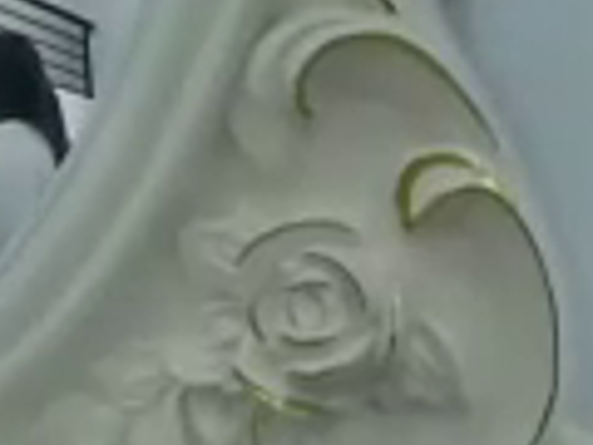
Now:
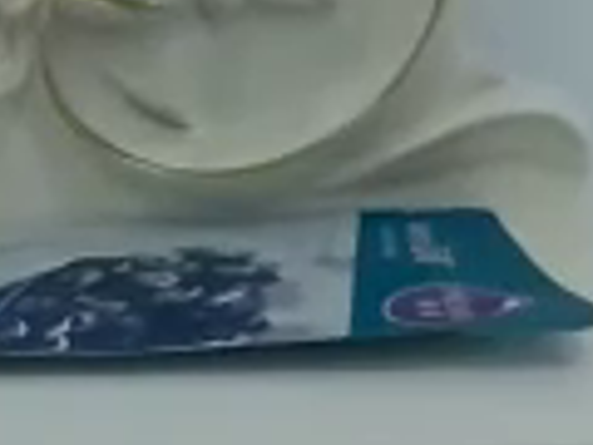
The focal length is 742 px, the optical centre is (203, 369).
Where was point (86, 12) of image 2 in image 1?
[288, 414]
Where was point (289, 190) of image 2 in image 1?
out of view
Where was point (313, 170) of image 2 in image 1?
out of view
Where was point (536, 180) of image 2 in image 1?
out of view
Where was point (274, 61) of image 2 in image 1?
out of view
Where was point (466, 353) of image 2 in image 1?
out of view
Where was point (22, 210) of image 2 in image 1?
out of view
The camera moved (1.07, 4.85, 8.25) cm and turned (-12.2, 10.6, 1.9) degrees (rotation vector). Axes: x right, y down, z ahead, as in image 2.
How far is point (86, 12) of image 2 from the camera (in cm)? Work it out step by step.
Match in image 1: (288, 414)
Lens distortion: too large to triangulate
Estimated depth ≈ 18.0 cm
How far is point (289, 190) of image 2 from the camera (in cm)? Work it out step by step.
Match in image 1: out of view, so can't triangulate
Estimated depth ≈ 19.1 cm
